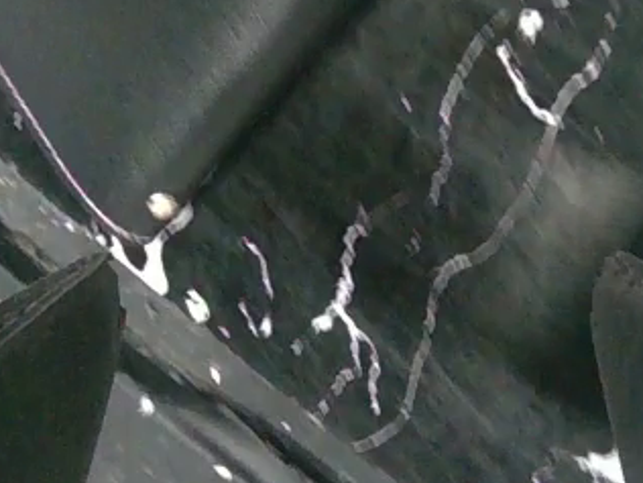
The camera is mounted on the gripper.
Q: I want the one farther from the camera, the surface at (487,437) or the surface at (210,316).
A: the surface at (210,316)
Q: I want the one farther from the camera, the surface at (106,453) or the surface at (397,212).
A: the surface at (106,453)
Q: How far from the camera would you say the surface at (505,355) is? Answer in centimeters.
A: 17.5 centimeters
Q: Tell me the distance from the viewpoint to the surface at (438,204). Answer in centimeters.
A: 17.2 centimeters
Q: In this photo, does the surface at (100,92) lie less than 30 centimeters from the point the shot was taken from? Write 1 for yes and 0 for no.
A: 1
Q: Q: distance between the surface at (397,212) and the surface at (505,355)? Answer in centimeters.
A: 3.5 centimeters
